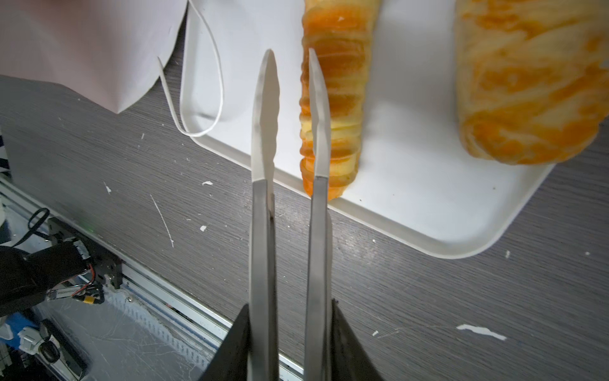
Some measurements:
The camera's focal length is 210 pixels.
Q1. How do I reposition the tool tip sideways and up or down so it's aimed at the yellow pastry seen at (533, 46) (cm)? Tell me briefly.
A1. Translate 12.0 centimeters right and 10.0 centimeters up.

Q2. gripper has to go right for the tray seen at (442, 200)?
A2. Yes

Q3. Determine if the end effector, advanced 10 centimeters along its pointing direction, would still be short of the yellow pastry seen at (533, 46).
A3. No

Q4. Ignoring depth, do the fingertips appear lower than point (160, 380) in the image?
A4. No.

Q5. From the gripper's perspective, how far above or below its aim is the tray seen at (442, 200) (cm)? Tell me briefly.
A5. Should be 0.6 centimeters up.

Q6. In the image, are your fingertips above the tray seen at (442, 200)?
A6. No.

